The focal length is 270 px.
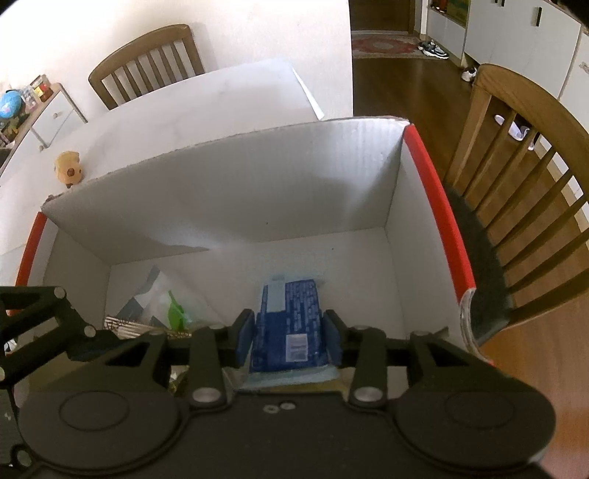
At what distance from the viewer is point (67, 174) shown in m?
0.295

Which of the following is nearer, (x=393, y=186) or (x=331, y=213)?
(x=393, y=186)

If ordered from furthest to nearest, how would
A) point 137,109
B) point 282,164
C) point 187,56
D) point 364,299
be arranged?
point 187,56
point 137,109
point 364,299
point 282,164

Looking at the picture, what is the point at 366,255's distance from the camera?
0.204 m

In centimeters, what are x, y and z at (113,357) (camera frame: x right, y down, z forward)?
(-5.2, 3.0, 6.4)

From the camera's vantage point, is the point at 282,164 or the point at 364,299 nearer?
the point at 282,164

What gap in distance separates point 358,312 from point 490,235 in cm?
50.2

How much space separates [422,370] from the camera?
0.064m

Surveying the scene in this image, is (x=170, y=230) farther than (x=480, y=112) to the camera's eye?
No

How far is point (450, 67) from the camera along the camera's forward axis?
61.85 inches

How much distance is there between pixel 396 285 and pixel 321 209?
0.077 m

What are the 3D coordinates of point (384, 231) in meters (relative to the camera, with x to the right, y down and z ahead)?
(0.074, -0.019, 0.209)

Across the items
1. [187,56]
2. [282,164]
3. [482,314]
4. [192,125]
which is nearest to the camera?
[282,164]

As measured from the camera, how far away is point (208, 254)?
0.223 metres

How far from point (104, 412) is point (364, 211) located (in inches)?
7.57

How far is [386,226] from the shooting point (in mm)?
206

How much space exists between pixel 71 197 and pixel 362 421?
21.3 centimetres

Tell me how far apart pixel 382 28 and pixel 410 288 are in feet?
9.318

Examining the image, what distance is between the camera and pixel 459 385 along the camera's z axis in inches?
2.13

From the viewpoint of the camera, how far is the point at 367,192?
180 millimetres

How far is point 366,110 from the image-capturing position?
54.21 inches

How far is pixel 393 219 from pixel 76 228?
0.249 meters

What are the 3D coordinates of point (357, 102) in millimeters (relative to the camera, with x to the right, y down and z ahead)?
(391, -907, 1421)
